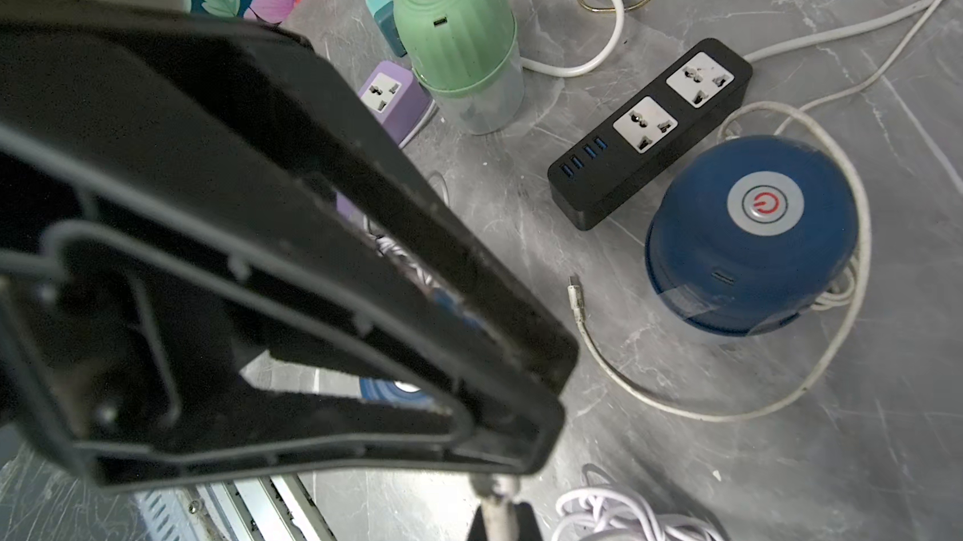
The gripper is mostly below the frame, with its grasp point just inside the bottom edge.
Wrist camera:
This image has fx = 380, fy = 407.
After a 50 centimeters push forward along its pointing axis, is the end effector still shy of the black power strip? No.
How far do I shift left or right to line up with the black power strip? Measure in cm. 12.9 centimeters to the right.
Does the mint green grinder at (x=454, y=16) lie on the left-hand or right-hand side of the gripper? Left.
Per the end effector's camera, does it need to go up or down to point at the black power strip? Up.
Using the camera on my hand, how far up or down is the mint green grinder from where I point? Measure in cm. 13.6 centimeters up.
